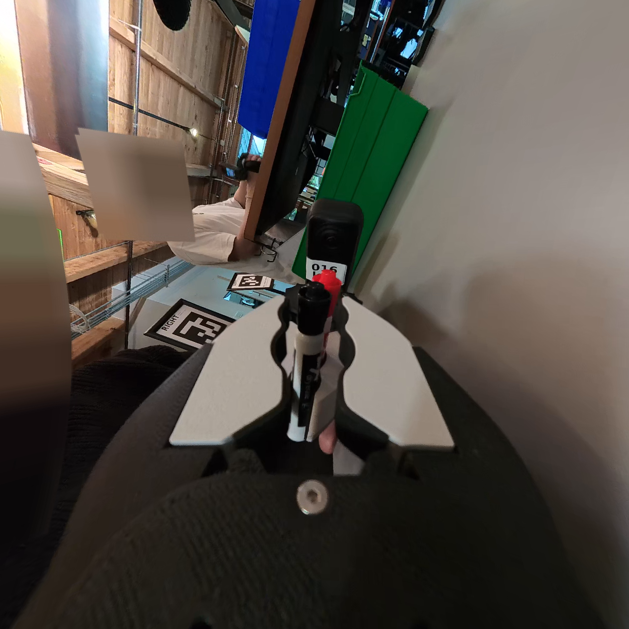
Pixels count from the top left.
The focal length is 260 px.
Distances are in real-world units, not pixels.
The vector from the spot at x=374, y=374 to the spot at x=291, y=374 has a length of 9.6cm.
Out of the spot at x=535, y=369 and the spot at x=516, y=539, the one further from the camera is the spot at x=535, y=369.
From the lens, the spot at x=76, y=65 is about 179.1cm away.
